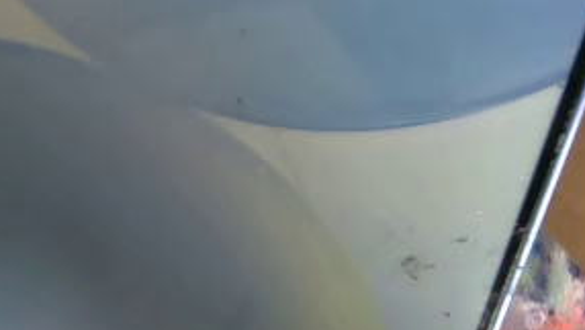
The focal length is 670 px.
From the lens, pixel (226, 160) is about 0.063 m away.
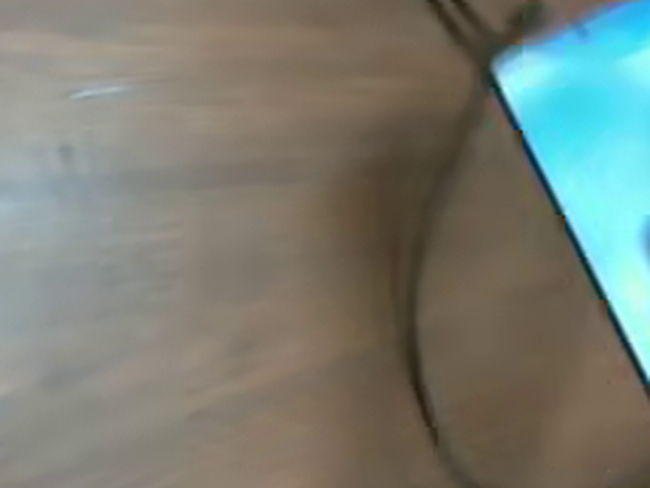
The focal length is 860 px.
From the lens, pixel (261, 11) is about 0.465 m away.
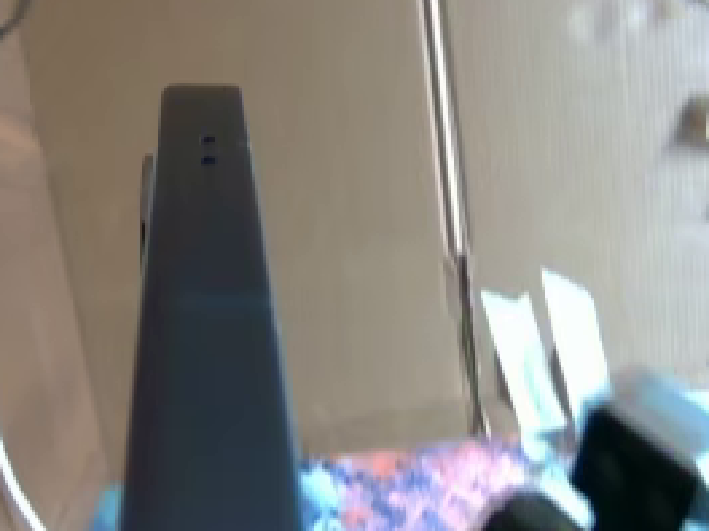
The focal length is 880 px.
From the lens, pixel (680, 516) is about 0.256 m away.
